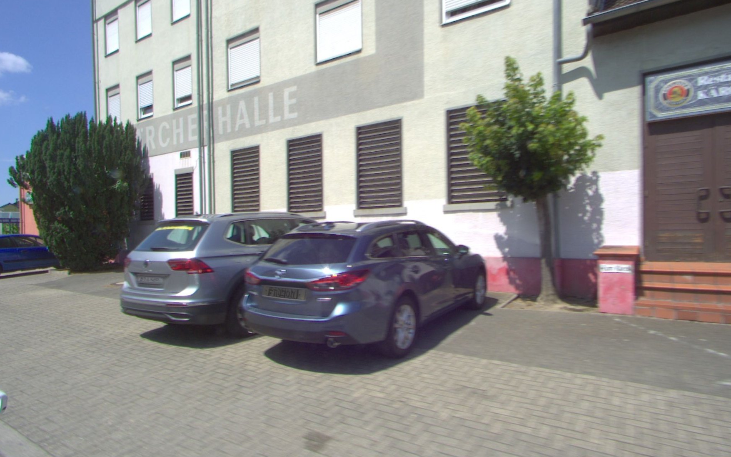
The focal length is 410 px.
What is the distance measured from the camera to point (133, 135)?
50.3 ft

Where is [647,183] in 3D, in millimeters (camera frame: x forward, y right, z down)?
(7130, 4946, -754)

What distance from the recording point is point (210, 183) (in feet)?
43.9

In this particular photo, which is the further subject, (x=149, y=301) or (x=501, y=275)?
(x=501, y=275)

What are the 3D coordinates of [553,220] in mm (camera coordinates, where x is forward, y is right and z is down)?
(7270, 3355, -135)

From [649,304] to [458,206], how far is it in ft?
13.2

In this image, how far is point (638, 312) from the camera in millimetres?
5760

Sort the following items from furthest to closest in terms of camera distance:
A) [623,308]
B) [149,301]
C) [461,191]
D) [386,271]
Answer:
[461,191]
[623,308]
[149,301]
[386,271]

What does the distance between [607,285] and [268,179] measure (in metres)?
9.16

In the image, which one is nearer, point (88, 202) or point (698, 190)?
point (698, 190)

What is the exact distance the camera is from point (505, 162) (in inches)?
255

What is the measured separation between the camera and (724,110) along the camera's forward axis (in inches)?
255

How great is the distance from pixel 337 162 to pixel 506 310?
5.82m

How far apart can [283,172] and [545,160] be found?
24.6 ft

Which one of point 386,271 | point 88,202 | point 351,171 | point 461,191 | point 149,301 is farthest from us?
point 88,202

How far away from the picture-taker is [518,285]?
8180mm

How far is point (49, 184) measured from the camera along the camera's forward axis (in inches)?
523

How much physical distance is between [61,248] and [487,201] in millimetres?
13783

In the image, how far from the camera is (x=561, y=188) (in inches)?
264

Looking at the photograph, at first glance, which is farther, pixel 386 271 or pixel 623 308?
pixel 623 308

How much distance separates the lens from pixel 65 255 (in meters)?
13.9

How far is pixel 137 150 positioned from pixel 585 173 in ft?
49.2

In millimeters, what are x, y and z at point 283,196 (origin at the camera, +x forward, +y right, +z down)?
(11819, -2359, -870)
